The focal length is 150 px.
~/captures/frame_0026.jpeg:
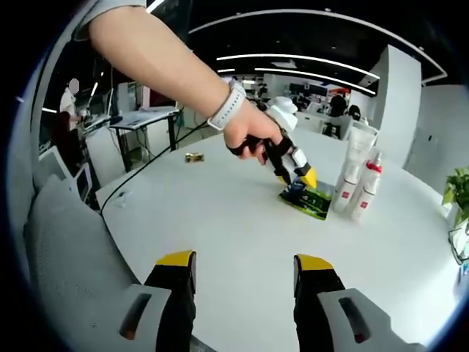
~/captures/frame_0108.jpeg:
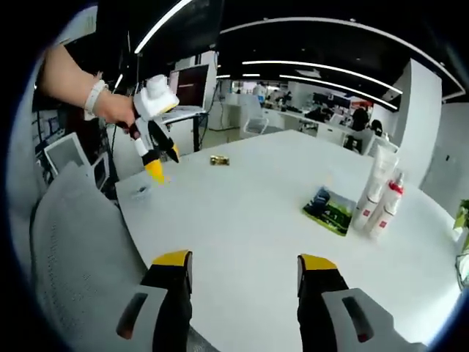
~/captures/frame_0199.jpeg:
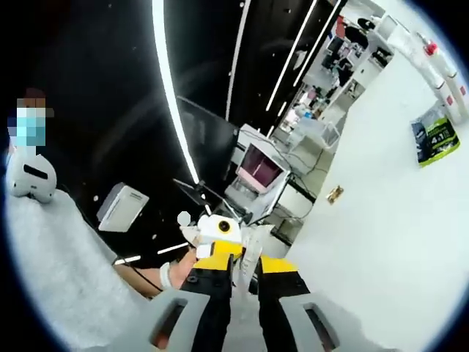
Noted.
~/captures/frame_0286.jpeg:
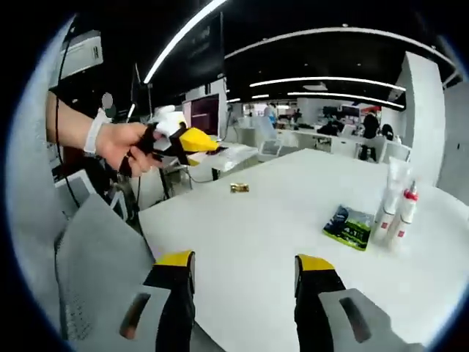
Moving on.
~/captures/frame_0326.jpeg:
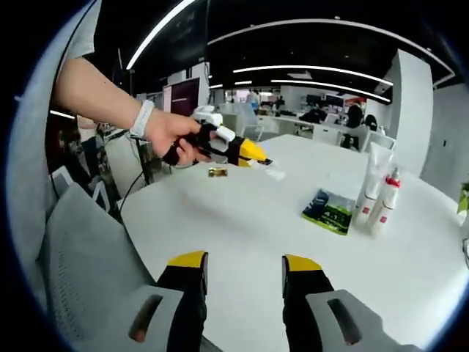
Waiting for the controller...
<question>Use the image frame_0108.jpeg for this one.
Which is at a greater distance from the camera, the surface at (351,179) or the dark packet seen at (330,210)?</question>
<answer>It's the surface at (351,179).</answer>
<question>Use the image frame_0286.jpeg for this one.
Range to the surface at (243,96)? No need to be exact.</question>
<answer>It's 522 centimetres away.</answer>
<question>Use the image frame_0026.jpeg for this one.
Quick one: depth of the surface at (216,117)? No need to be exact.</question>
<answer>The camera is 19 centimetres from the surface at (216,117).</answer>
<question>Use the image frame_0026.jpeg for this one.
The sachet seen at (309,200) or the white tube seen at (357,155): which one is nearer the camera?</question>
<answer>The white tube is nearer.</answer>
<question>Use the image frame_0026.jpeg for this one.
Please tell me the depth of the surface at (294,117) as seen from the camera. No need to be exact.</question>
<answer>It's about 27 centimetres away.</answer>
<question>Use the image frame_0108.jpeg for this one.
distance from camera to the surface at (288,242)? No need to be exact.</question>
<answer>Roughly 25 centimetres from the viewpoint.</answer>
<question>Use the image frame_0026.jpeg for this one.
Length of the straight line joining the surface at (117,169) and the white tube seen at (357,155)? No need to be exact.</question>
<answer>I'd say 185 centimetres.</answer>
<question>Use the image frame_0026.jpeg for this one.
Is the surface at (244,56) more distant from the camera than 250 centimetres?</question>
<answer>yes</answer>
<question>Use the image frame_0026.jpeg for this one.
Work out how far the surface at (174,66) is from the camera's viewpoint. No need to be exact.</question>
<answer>Roughly 13 centimetres from the viewpoint.</answer>
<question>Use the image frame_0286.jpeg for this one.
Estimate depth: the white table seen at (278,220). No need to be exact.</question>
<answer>It's about 36 centimetres away.</answer>
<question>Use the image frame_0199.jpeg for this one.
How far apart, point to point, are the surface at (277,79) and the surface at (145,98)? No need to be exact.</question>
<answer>They're about 427 centimetres apart.</answer>
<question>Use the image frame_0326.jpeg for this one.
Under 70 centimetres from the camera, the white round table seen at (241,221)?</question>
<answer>yes</answer>
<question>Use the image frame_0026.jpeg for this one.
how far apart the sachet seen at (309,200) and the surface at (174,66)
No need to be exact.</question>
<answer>About 35 centimetres apart.</answer>
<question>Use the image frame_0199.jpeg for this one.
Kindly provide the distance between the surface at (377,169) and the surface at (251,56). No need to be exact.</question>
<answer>Approximately 360 centimetres.</answer>
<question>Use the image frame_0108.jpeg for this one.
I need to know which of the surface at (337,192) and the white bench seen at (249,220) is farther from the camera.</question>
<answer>The surface at (337,192).</answer>
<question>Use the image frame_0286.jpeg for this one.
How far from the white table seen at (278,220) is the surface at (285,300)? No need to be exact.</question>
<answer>Straight line: 20 centimetres.</answer>
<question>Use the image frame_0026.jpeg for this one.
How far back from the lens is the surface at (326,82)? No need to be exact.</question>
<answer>421 centimetres from the camera.</answer>
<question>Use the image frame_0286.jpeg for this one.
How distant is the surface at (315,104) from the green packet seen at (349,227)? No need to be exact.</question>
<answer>Looks like 576 centimetres.</answer>
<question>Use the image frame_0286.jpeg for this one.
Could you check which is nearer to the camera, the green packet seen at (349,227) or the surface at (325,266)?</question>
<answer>The surface at (325,266).</answer>
